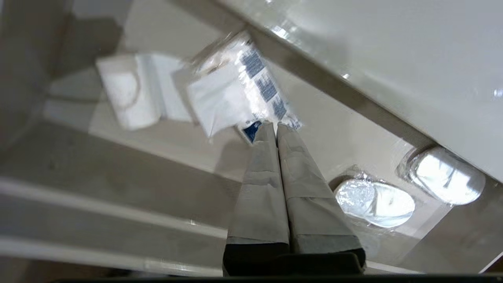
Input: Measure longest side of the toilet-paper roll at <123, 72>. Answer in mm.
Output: 111 millimeters.
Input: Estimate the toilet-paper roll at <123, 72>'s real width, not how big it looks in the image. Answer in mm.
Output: 61 millimeters.
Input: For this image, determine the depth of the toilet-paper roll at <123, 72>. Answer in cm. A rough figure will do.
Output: 37 centimeters.
